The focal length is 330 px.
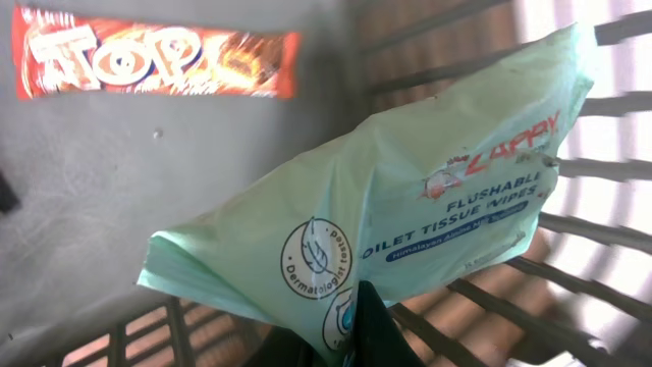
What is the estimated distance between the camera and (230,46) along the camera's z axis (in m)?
0.24

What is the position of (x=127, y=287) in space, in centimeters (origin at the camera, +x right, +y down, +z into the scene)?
(-14.5, 7.5, 23.6)

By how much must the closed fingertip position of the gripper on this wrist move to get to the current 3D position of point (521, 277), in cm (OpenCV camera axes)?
(10.7, 1.8, 8.5)

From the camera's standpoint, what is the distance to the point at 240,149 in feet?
0.86

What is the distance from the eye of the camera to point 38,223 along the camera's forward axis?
0.689 feet

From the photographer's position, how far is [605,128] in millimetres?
170

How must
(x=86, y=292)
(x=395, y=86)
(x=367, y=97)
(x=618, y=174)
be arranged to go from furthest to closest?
(x=367, y=97) > (x=395, y=86) > (x=86, y=292) > (x=618, y=174)

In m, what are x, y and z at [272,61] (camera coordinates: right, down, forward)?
(-0.044, -0.095, 0.257)

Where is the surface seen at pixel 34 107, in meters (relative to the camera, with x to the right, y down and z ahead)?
(-0.182, -0.047, 0.202)

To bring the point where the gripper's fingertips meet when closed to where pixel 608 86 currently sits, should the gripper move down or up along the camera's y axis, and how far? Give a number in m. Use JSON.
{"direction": "up", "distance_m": 0.082}

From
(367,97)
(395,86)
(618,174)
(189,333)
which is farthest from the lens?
(367,97)

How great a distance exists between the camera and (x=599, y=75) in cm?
16.4

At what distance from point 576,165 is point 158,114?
26.9cm

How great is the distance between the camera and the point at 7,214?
20.3cm

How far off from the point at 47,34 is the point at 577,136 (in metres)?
0.31

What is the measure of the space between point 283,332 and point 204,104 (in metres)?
0.22

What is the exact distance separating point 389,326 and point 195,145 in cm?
22.2

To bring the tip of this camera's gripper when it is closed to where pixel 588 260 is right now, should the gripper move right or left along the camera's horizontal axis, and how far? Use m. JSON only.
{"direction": "right", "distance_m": 0.137}

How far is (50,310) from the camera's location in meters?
0.22

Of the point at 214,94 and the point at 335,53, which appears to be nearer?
the point at 214,94

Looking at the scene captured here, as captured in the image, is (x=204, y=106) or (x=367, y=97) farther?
(x=367, y=97)

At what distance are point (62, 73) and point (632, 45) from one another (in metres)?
0.30

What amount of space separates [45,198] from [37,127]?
45 millimetres

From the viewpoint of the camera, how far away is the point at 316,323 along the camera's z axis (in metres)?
0.07

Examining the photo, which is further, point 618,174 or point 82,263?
point 82,263

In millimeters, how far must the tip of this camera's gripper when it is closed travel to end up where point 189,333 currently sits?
150

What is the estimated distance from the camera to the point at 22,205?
0.20 m
